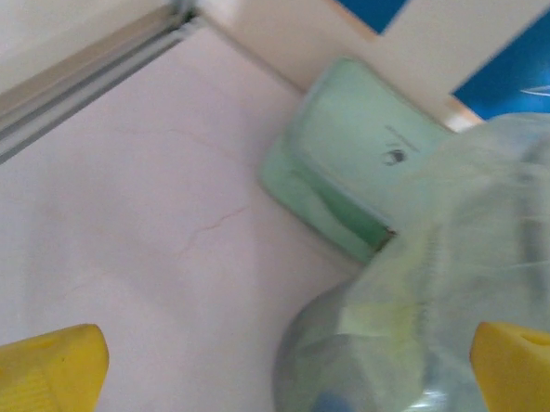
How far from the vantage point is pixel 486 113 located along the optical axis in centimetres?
48.9

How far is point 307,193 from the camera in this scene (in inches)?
15.85

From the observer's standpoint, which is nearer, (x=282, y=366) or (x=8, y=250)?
(x=8, y=250)

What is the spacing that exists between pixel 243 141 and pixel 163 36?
0.195 meters

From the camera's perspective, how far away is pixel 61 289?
0.310 meters

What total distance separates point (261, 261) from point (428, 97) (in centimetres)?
33.3

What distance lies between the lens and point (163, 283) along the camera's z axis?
0.347m

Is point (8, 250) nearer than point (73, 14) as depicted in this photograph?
Yes

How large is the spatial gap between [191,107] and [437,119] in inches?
13.63

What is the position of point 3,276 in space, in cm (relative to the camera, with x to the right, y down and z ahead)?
(-22.1, 5.7, 29.8)

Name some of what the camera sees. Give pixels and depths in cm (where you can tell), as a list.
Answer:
- bin (467, 263)
- back wall (286, 26): 52.4 cm

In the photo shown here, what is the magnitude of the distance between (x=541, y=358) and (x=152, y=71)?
0.486 meters

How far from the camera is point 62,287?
312 millimetres

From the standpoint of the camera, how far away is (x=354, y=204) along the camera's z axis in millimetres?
383

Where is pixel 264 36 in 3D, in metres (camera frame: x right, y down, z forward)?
(-0.016, -0.255, 0.548)

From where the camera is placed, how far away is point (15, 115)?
363mm

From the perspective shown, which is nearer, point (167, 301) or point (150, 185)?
point (167, 301)

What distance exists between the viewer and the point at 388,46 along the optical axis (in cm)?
48.5
